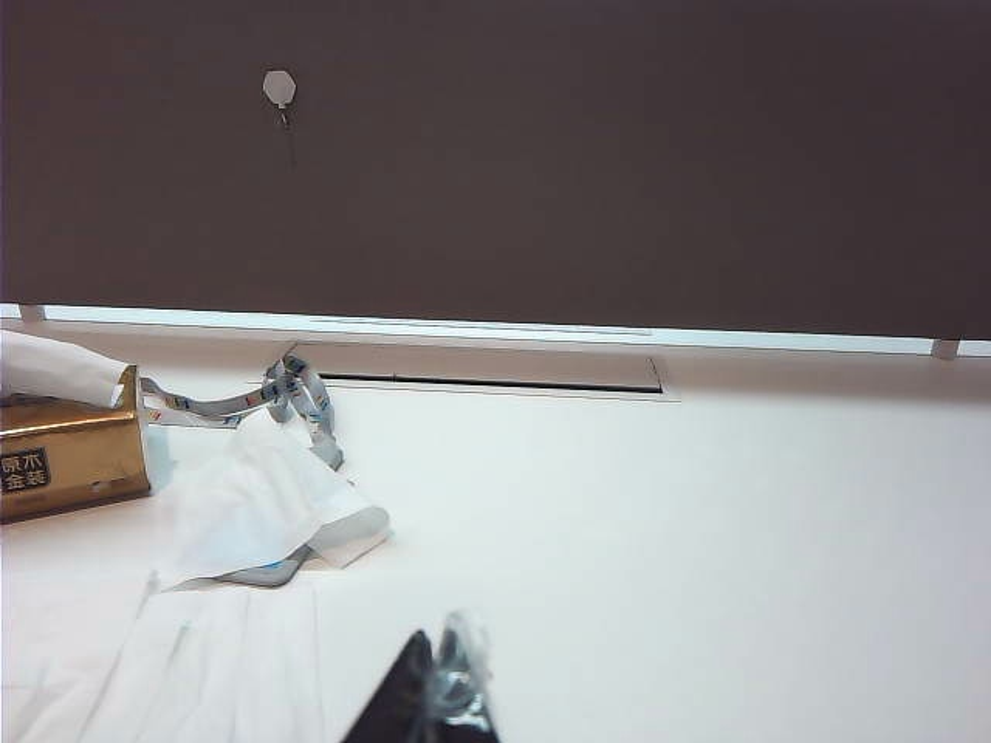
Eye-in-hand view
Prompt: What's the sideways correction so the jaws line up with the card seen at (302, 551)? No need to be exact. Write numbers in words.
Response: eleven centimetres to the left

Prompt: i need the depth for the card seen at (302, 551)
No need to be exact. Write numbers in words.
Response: forty-one centimetres

